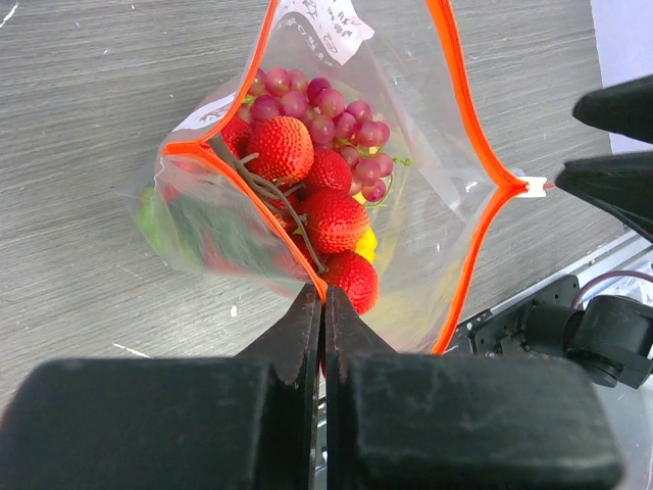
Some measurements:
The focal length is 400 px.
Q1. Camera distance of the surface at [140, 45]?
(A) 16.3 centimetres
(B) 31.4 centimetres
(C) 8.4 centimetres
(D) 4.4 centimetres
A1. B

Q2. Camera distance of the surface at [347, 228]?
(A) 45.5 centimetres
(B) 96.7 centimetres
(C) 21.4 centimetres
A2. C

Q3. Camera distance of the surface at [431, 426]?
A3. 3.2 centimetres

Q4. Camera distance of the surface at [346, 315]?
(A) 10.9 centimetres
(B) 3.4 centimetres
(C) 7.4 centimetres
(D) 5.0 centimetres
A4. A

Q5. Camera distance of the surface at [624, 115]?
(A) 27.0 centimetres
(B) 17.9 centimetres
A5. B

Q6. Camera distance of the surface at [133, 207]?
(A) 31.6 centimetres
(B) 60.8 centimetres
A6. A

